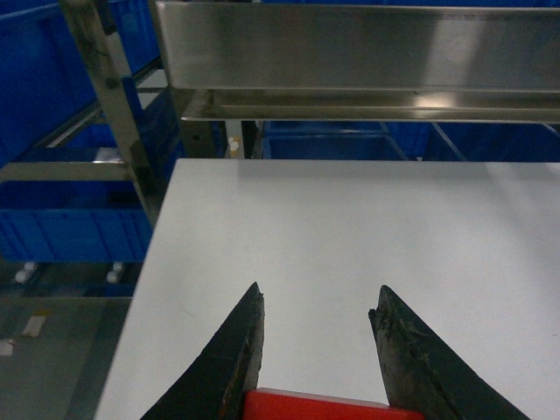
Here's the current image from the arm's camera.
### How far is the white table at (x=351, y=227) from me, looking through this camera?
1. 14.7 inches
2. 79.4 inches
3. 25.7 inches
4. 45.2 inches
1.

### Which is nearest the camera out of the spot at pixel (x=523, y=59) and the red block at (x=315, y=406)?
1. the red block at (x=315, y=406)
2. the spot at pixel (x=523, y=59)
1.

### For the log: distance between the spot at pixel (x=500, y=361) and the red block at (x=315, y=406)?
1. 11.0 inches
2. 1.9 inches
3. 3.4 inches
4. 6.1 inches
1.

